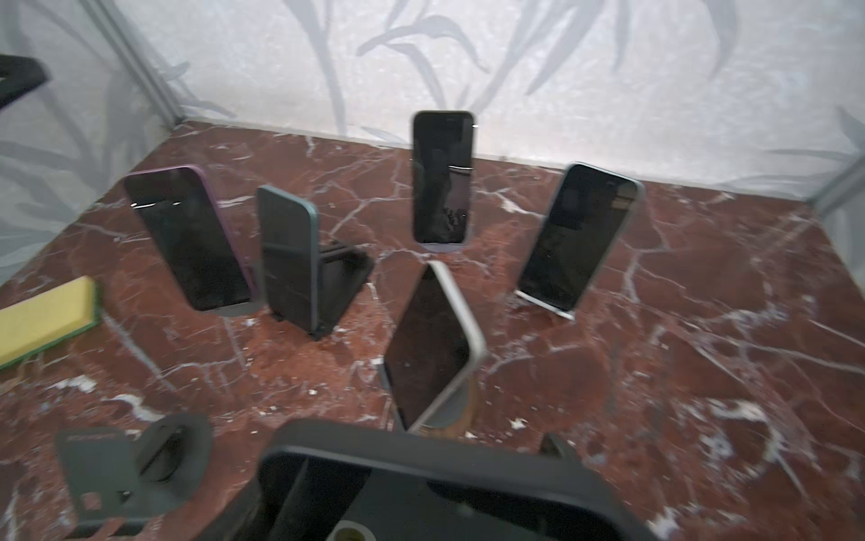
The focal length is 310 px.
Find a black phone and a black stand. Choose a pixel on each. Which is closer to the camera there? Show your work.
Black phone: pixel (443, 130), depth ≈ 33.4 cm
Black stand: pixel (130, 481), depth ≈ 24.3 cm
Compare the depths: 24.3 < 33.4
Answer: black stand
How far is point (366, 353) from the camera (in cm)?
35.4
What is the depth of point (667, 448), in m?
0.29
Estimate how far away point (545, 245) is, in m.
0.34
